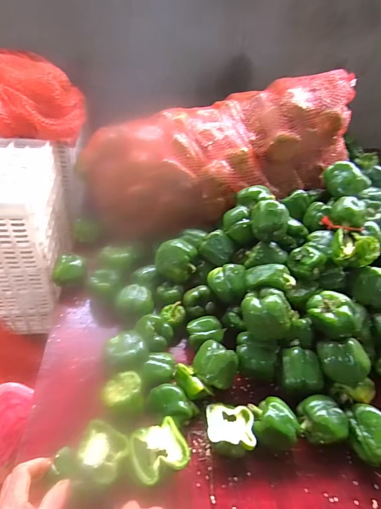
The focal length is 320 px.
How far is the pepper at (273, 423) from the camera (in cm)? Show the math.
Edge pixels: (266, 398), (285, 450)
True span: about 9.3 cm
Span in pixels = sqrt((285 - 266)^2 + (450 - 398)^2) = 55 px
Distance from the camera = focal length * true span / span in pixels = 320 * 9.3 / 55 = 54.1 cm
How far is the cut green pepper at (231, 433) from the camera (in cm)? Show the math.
Edge pixels: (231, 406), (231, 457)
True span: about 8.5 cm
Span in pixels = 457 - 406 = 51 px
Distance from the camera = focal length * true span / span in pixels = 320 * 8.5 / 51 = 53.3 cm
